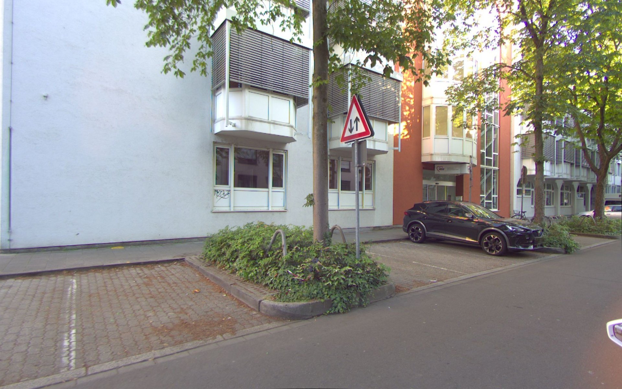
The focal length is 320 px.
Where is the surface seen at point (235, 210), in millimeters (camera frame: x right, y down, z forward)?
(-2586, 436, 10533)

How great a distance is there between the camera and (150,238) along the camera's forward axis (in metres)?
9.01

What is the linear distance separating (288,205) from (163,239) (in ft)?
14.3

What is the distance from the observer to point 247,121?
9.48 meters

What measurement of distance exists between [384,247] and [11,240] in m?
9.46

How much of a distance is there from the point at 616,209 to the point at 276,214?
2546 cm

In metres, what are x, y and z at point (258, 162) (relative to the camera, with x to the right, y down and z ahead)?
(-2.48, -1.48, 14.39)

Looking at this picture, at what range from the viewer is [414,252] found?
9.05 meters

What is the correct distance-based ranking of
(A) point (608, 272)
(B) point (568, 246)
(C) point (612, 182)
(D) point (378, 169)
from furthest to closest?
(C) point (612, 182)
(D) point (378, 169)
(B) point (568, 246)
(A) point (608, 272)

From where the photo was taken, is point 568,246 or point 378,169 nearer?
point 568,246

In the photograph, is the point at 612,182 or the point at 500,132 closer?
the point at 500,132

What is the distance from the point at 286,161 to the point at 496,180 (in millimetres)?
17609

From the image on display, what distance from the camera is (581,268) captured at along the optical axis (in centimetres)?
723

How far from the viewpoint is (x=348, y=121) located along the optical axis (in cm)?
534

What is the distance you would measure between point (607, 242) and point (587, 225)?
364cm

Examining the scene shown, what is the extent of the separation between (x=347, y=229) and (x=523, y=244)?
6.28 meters

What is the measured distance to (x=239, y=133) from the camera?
1030 centimetres

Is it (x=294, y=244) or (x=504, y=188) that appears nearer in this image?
(x=294, y=244)

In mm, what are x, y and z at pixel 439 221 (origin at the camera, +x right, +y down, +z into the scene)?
(4268, 818, 10835)

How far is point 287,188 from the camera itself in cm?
1177

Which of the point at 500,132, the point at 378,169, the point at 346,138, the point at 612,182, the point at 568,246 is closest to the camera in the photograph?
the point at 346,138

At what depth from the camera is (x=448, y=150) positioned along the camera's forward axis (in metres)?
16.6

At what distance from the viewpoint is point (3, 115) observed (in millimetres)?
7212
